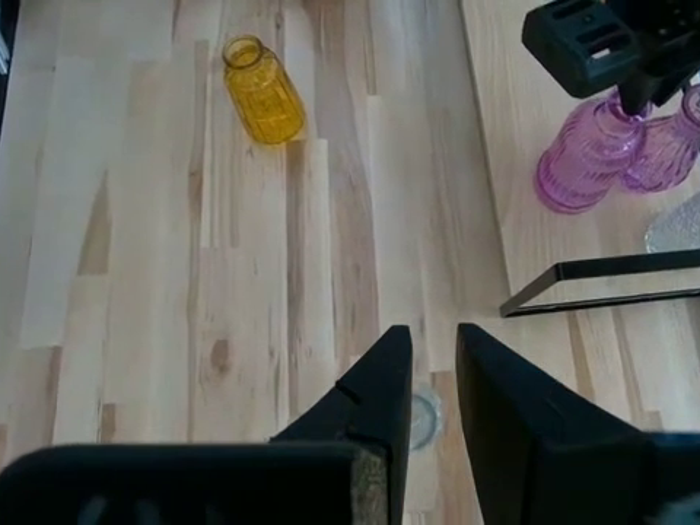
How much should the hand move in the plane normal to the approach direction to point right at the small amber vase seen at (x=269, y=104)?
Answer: 126 millimetres left; 39 millimetres up
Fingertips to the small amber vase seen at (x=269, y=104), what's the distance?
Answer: roughly 398 millimetres
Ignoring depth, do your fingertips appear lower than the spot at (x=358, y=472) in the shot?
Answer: no
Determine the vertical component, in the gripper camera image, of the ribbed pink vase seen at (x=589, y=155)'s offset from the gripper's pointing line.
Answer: 7 millimetres up
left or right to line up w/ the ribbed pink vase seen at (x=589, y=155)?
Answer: right
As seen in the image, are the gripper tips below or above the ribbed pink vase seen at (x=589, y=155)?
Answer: below
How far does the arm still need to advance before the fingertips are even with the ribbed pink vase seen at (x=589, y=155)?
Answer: roughly 265 millimetres
